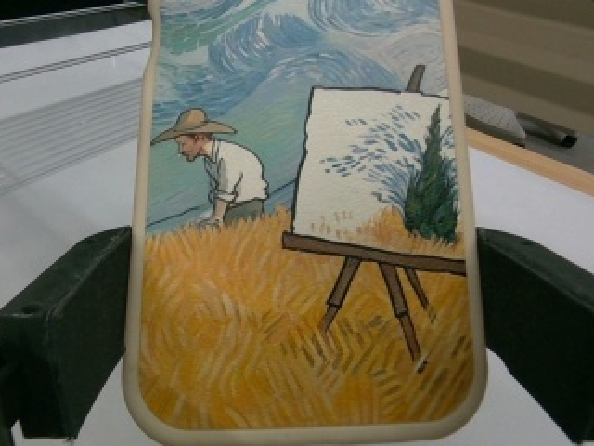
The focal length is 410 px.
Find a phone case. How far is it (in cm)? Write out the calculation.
Pixel: (305, 335)
Edge pixels: (134, 222), (472, 222)
Apparent span = 472 − 134 = 338 px
Actual span ≈ 7.2 cm
Distance = focal length × actual span ÷ apparent span = 410 × 7.2 ÷ 338 = 8.7 cm
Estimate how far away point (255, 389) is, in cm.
7.9
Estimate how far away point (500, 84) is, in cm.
126.8
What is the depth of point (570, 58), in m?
1.122
